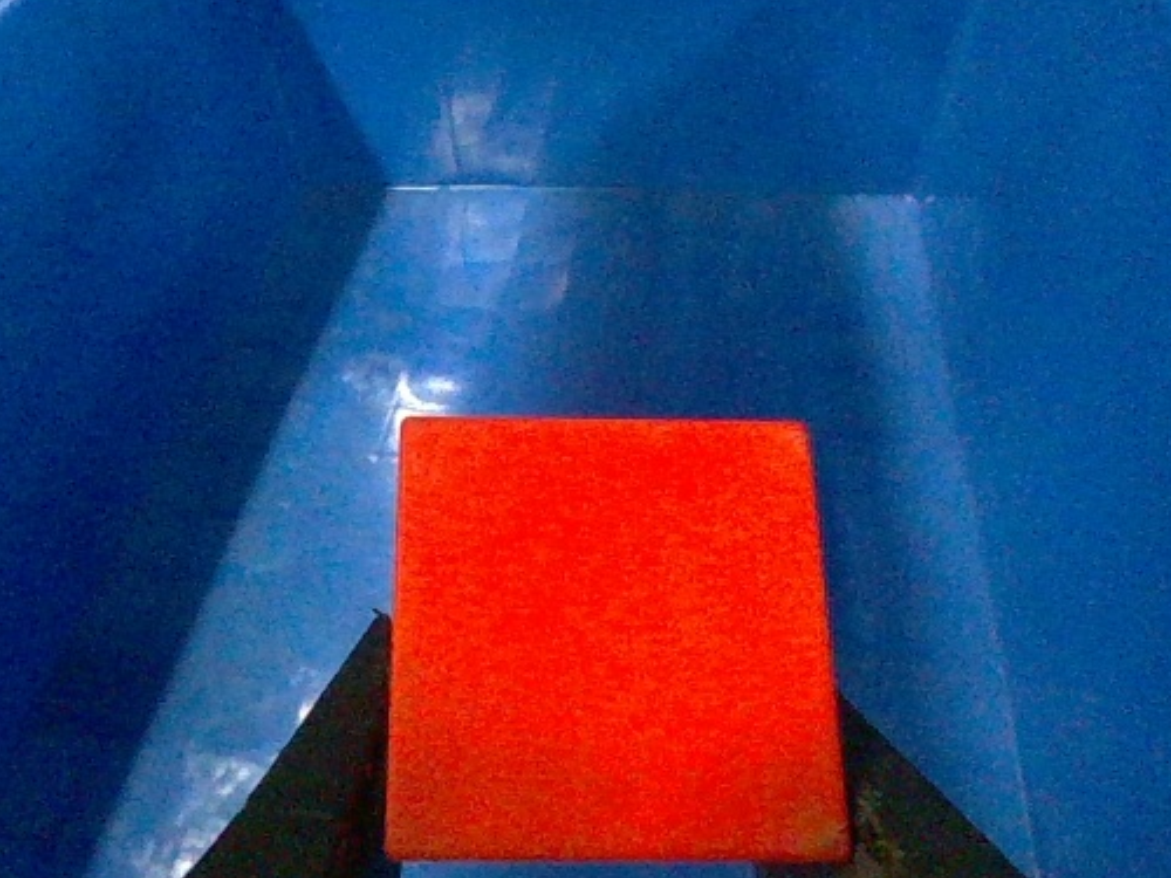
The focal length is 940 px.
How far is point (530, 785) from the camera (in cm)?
7.2
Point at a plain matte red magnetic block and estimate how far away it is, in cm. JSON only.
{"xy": [614, 677], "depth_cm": 7.4}
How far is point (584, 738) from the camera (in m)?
0.073
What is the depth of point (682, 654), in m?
0.075
